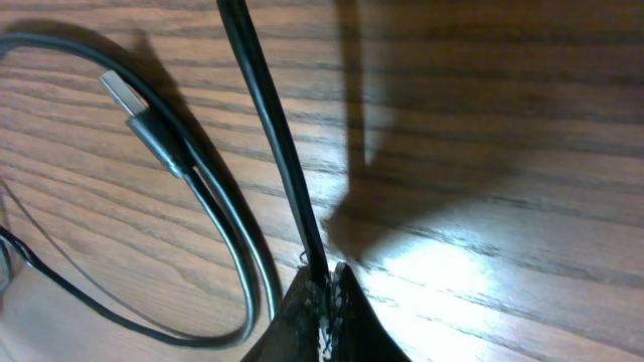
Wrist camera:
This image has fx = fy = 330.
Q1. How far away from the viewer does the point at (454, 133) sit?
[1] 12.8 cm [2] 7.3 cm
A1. 2

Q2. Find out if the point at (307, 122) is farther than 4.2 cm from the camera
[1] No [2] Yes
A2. 2

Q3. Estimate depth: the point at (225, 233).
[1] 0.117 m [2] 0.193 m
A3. 1

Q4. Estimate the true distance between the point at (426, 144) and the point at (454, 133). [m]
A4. 0.007 m

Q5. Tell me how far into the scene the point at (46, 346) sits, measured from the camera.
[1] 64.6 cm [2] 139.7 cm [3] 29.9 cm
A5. 3

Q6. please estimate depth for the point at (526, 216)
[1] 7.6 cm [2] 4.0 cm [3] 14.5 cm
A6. 1

